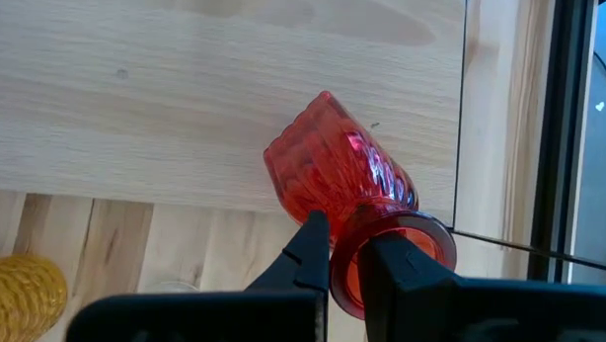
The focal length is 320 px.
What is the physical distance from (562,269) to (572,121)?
132 mm

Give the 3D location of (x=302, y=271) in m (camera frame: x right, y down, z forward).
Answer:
(0.000, 0.020, 0.066)

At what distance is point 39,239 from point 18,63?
123 mm

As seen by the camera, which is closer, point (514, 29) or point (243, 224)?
point (243, 224)

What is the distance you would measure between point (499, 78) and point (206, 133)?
0.865 feet

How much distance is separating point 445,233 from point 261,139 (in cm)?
14.4

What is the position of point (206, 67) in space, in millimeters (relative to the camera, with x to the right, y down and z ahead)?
(-63, -68, 213)

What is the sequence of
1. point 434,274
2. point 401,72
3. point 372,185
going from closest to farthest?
point 434,274
point 372,185
point 401,72

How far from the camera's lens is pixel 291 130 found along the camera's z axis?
170mm

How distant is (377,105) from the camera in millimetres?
228

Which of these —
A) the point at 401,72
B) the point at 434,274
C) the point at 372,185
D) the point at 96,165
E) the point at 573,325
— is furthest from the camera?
the point at 401,72

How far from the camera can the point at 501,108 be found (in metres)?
0.289

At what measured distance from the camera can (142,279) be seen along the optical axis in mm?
244

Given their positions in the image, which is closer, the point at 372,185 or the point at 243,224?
the point at 372,185

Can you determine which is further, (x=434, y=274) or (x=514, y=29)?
(x=514, y=29)

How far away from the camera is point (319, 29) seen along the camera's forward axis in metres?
0.225

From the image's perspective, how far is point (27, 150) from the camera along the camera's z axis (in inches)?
7.77

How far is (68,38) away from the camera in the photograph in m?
0.203

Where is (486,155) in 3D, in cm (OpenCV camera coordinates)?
(16.5, -1.4, 28.5)

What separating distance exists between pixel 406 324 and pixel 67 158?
219 mm

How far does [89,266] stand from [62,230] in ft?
0.107

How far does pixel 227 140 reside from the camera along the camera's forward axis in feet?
0.698

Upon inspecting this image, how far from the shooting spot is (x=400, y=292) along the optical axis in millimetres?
63
